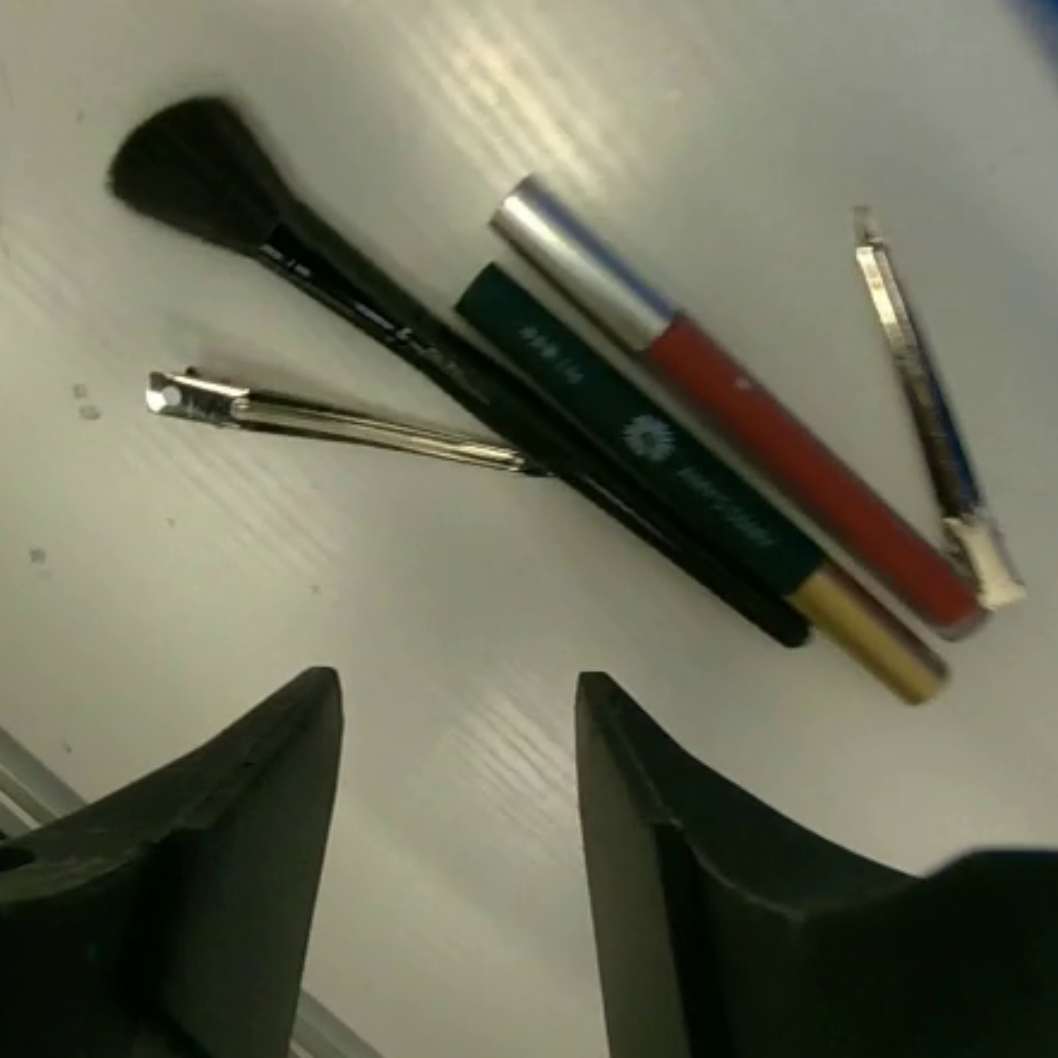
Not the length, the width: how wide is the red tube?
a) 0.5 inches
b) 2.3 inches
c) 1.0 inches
a) 0.5 inches
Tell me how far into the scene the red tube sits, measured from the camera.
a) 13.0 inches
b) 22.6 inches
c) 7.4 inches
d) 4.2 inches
c) 7.4 inches
